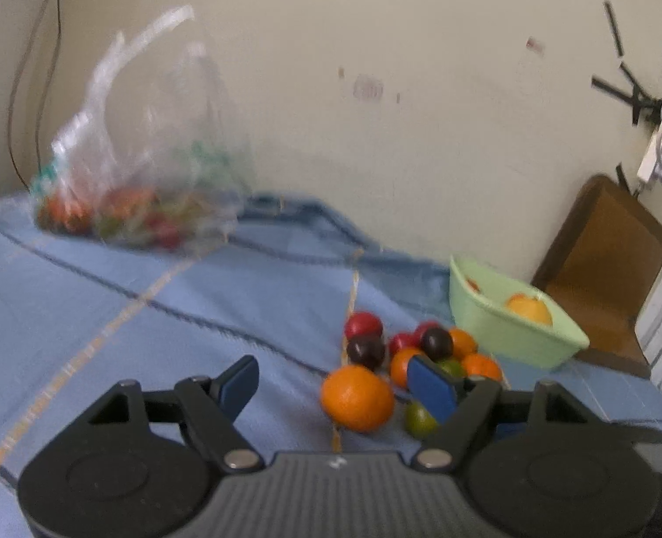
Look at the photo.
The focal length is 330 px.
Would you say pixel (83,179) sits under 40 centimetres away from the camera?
Yes
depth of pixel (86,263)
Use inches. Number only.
8.8
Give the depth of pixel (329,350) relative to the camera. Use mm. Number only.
236
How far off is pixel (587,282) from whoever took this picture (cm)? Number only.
44.2
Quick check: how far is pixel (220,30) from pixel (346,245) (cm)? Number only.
33.9
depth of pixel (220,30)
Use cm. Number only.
32.3
